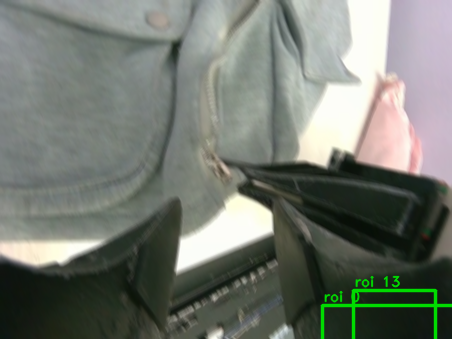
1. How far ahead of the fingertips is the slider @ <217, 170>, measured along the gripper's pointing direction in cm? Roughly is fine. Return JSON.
{"estimate_cm": 4}
